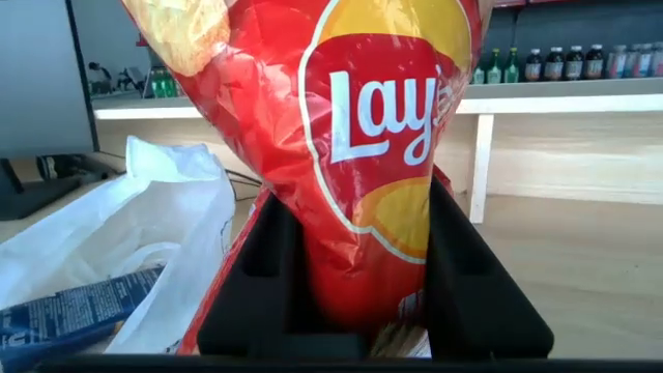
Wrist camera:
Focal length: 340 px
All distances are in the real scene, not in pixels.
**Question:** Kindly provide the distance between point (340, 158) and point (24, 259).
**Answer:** A string stretched from point (340, 158) to point (24, 259) would measure 43.4 cm.

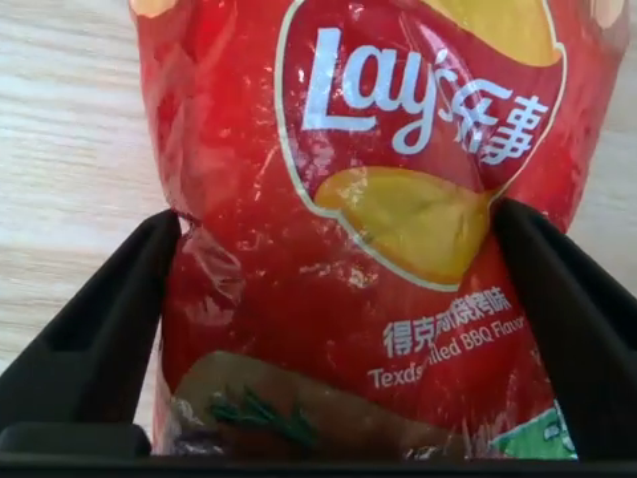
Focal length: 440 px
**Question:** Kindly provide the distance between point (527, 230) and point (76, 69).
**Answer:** A string stretched from point (527, 230) to point (76, 69) would measure 13.7 cm.

